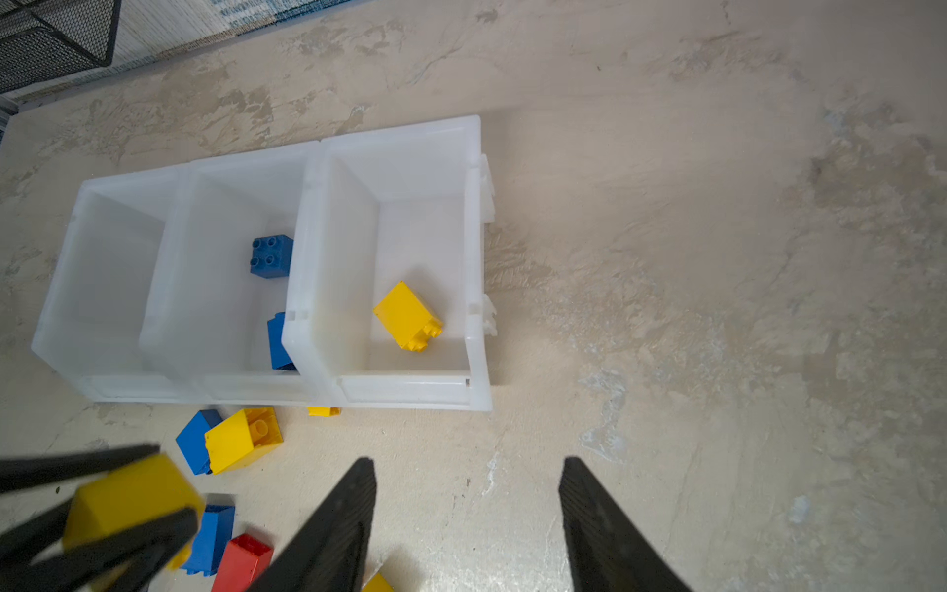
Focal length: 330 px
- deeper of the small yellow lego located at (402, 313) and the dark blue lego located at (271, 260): dark blue lego
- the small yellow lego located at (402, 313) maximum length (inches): 1.8
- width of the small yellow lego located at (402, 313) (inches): 1.3
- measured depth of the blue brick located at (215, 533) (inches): 10.3
